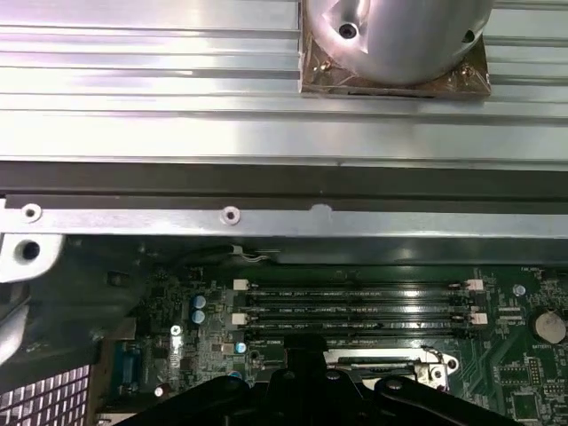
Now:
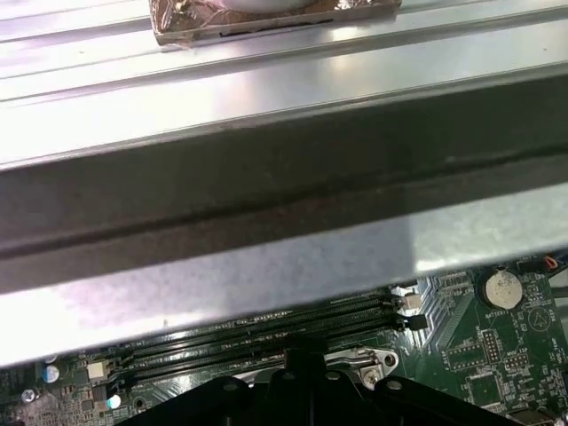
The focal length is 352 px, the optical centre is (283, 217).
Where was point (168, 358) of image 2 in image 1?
[282, 324]
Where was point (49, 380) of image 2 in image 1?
[196, 321]
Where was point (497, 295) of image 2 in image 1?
[544, 330]
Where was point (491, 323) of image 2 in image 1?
[536, 353]
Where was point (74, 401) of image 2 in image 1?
[206, 343]
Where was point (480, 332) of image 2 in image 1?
[527, 358]
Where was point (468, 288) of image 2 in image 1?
[520, 321]
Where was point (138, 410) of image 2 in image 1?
[254, 360]
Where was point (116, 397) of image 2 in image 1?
[243, 344]
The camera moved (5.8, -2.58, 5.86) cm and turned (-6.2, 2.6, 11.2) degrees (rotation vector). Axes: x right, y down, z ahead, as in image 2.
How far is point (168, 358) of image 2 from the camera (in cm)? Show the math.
Match in image 1: (282, 324)
Lens distortion: small
Without the rotation = (282, 324) rotated by (6.2, -2.6, -11.2) degrees = (283, 284)
Disparity in x = 283 - 168 = 115 px
Pixels from centre = 283 - 283 = 0 px
Depth = (focal length · move right - pixels from centre · move ahead) / disparity = (352 · 5.8 - 0 · 5.86) / 115 = (2041.6 - 0) / 115 = 2041.6 / 115 = 17.8 cm
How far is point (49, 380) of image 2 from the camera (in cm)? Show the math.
Match in image 1: (196, 321)
Lens distortion: small
Without the rotation = (196, 321) rotated by (6.2, -2.6, -11.2) degrees = (200, 298)
Disparity in x = 200 - 49 = 151 px
Pixels from centre = 200 - 283 = -83 px
Depth = (focal length · move right - pixels from centre · move ahead) / disparity = (352 · 5.8 - (-83) · 5.86) / 151 = (2041.6 - (-486.38)) / 151 = 2527.98 / 151 = 16.7 cm
